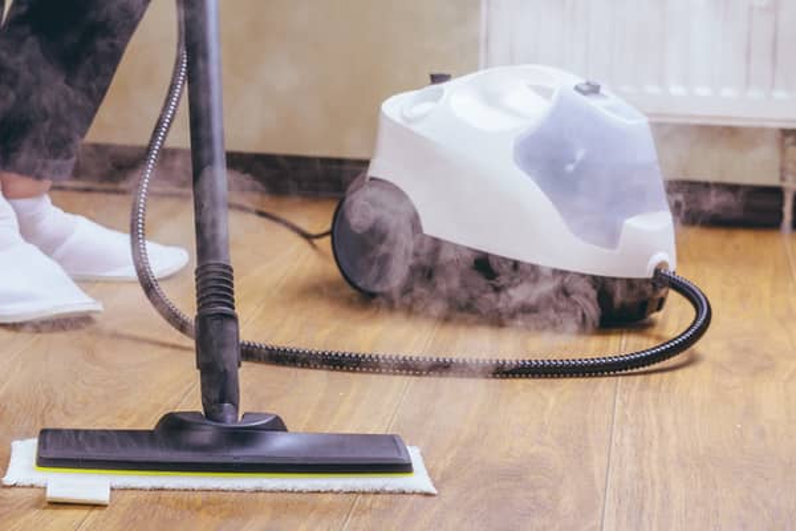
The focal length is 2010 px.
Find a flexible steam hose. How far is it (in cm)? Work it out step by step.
Location: (381, 357)
Opposite edges: (130, 222), (691, 345)
Size in the image = √((691 - 130)² + (345 - 222)²) = 574 px
True size ≈ 53.1 cm
Depth = focal length · true size / size in the image = 2010 · 53.1 / 574 = 185.9 cm
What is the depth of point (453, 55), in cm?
255.1
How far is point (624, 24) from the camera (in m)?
2.451
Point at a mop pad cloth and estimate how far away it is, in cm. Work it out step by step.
Location: (224, 483)
Opposite edges: (5, 475), (431, 483)
Size in the image = √((431 - 5)² + (483 - 475)²) = 426 px
True size ≈ 33.5 cm
Depth = focal length · true size / size in the image = 2010 · 33.5 / 426 = 158.1 cm
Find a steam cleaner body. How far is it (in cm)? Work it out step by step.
Location: (510, 195)
Opposite edges: (348, 193), (666, 201)
Size in the image = √((666 - 348)² + (201 - 193)²) = 318 px
True size ≈ 31.7 cm
Depth = focal length · true size / size in the image = 2010 · 31.7 / 318 = 200.4 cm
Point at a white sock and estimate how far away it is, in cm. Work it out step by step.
Location: (88, 243)
Opposite edges: (11, 205), (175, 272)
Size in the image = √((175 - 11)² + (272 - 205)²) = 177 px
True size ≈ 19.2 cm
Depth = focal length · true size / size in the image = 2010 · 19.2 / 177 = 218.0 cm
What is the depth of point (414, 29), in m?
2.558
